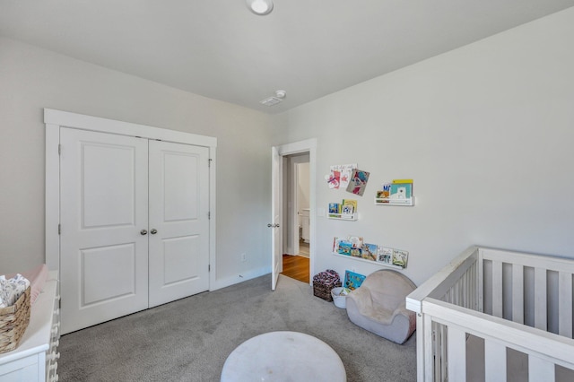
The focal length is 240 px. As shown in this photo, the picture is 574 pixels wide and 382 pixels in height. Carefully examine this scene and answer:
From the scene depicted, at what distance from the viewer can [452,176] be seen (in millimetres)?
2203

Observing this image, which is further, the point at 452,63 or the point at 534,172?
the point at 452,63

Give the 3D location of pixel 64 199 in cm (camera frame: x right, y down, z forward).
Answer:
(-209, 8, 226)

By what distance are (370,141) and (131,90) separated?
8.94 ft

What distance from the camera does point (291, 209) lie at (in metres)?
5.22

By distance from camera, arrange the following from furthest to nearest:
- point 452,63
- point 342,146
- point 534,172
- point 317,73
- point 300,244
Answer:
1. point 300,244
2. point 342,146
3. point 317,73
4. point 452,63
5. point 534,172

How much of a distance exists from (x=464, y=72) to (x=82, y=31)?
10.5 ft

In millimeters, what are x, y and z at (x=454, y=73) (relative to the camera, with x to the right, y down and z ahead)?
(1514, -1067, 2184)

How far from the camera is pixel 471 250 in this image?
76.6 inches

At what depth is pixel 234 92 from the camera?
307 cm

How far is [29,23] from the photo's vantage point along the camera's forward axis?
72.3 inches

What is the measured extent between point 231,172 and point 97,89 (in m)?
1.72

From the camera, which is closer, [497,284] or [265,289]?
[497,284]

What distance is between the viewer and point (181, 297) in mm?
3014

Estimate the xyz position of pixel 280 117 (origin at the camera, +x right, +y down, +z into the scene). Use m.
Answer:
(-0.11, -1.19, 3.93)

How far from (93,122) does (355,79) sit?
2.78 m

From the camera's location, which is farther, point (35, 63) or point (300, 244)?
point (300, 244)

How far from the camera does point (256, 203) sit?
382 centimetres

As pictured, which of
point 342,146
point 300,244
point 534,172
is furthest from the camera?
point 300,244

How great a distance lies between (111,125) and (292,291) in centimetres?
285

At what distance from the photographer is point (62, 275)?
2256mm

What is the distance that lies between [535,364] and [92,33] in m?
3.27

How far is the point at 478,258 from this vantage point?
1.97m
